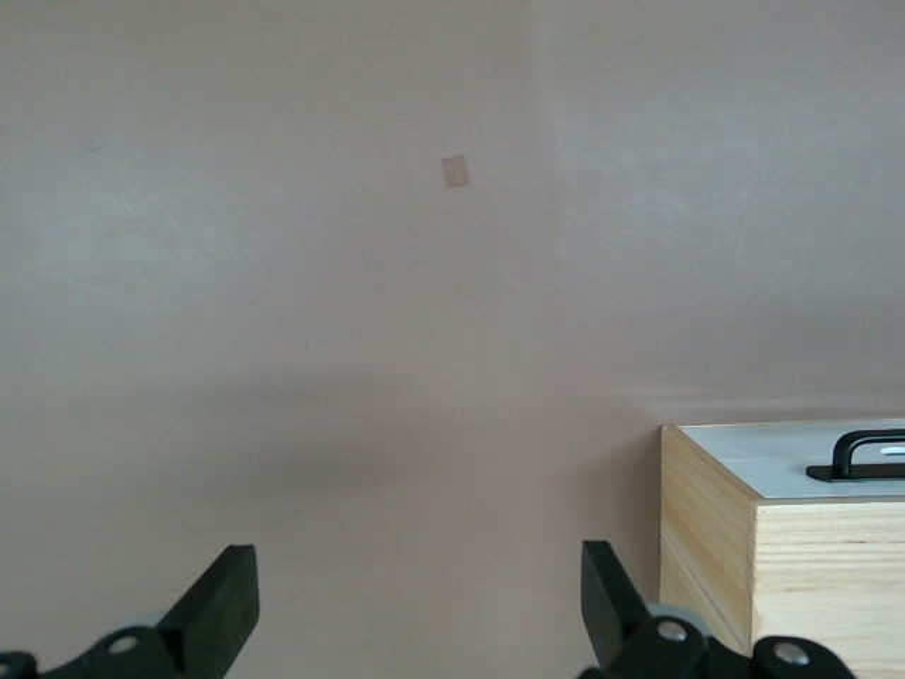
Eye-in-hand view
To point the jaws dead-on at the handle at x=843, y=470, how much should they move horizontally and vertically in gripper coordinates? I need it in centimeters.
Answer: right by 30.5, then down by 5.5
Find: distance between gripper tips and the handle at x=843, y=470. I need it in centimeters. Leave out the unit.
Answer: 39.6
